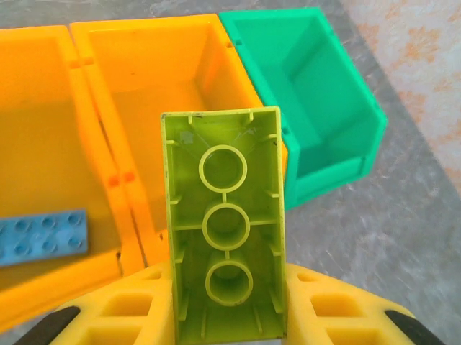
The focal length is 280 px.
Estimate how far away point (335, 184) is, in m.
0.282
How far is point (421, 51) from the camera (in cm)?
42.4
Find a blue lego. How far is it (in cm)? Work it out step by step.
Pixel: (44, 236)
Opposite edges: (40, 214), (45, 259)
Span in pixels = sqrt((45 - 40)^2 + (259 - 214)^2) = 45 px
Real span ≈ 3.2 cm
Depth = focal length * real span / span in pixels = 280 * 3.2 / 45 = 19.9 cm
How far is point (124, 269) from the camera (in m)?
0.202
